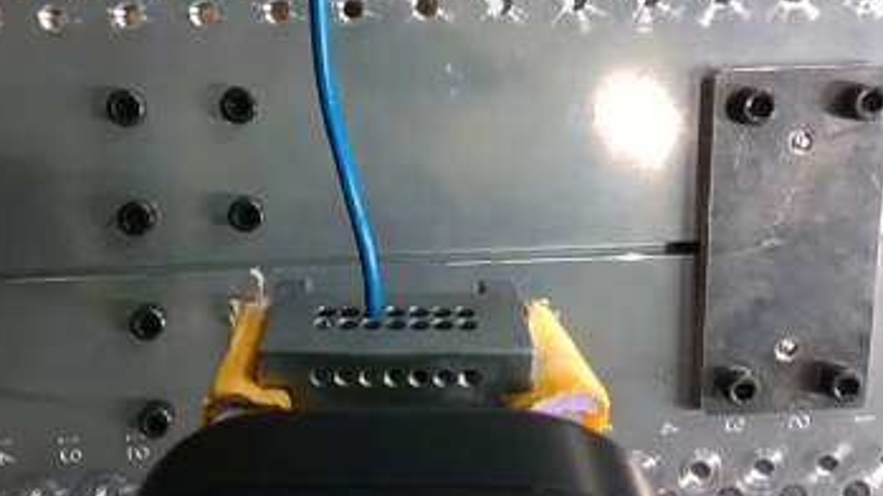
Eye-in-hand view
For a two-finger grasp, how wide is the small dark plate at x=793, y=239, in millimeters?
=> 51 mm
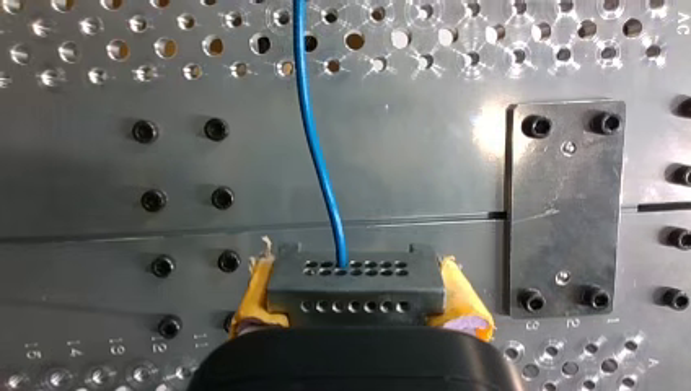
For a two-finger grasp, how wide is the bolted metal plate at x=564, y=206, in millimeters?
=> 52 mm
